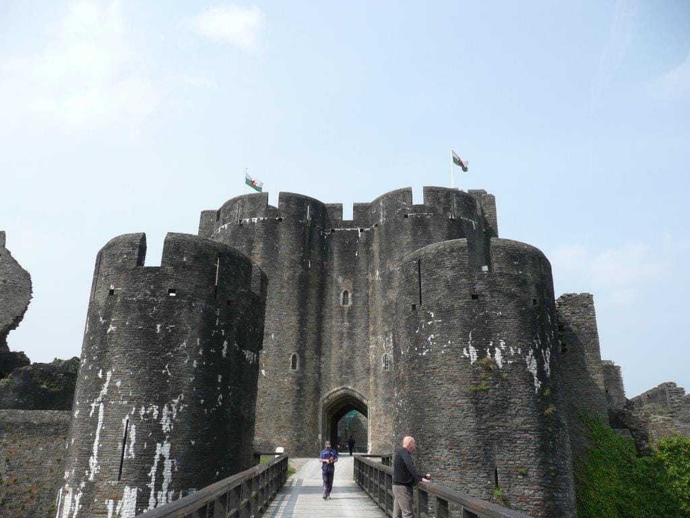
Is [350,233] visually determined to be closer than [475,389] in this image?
No

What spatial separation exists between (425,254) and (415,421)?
3863mm

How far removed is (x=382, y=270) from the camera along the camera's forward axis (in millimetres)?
27750

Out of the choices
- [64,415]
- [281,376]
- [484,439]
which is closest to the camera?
[484,439]

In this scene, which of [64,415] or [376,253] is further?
[376,253]

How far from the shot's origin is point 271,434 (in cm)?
2484

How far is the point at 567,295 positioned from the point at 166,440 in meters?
13.1

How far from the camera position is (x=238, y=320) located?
541 inches

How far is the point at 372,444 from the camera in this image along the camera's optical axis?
25.8 m

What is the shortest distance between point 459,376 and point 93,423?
308 inches

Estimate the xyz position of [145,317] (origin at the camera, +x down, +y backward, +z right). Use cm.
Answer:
(129, -1263, -444)

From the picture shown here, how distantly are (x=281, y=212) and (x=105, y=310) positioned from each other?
1606cm

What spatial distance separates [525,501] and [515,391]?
215 cm

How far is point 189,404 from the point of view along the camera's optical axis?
12.2 metres

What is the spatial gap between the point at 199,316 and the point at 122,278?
200 cm

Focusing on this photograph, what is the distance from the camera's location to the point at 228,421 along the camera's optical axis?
12.9m

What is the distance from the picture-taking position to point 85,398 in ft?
40.7

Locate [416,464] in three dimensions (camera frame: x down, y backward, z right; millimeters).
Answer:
(4405, -12211, 1541)

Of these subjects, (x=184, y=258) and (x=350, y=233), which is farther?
(x=350, y=233)

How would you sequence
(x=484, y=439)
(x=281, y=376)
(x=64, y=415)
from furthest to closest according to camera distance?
1. (x=281, y=376)
2. (x=64, y=415)
3. (x=484, y=439)

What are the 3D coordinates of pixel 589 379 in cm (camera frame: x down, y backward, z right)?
(372, -1758, 757)

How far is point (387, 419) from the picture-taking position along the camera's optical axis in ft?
83.3

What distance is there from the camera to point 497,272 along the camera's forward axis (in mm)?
12945
